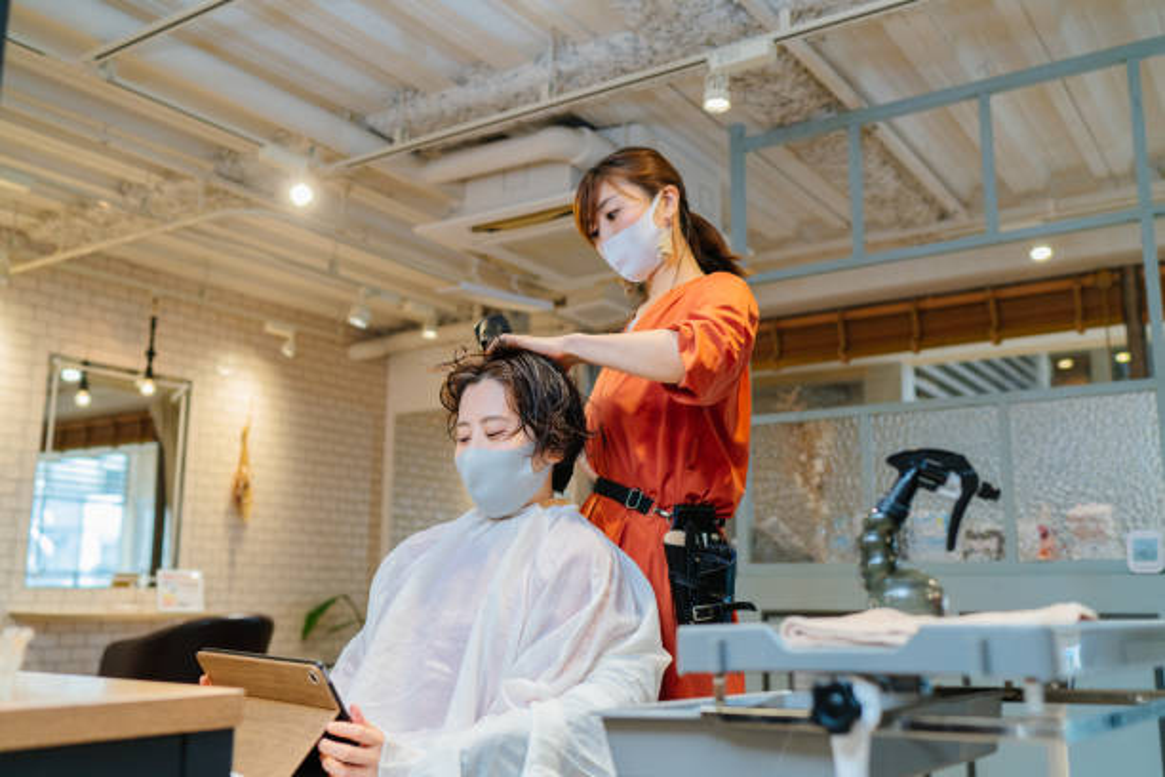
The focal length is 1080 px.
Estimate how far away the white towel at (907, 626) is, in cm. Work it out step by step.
Endpoints: (778, 630), (1092, 620)
Real span ≈ 24.9 cm
Span in the image = √((1092 - 778)² + (630 - 620)²) = 314 px
Distance from the camera = focal length · real span / span in the image = 1080 · 24.9 / 314 = 85.6 cm
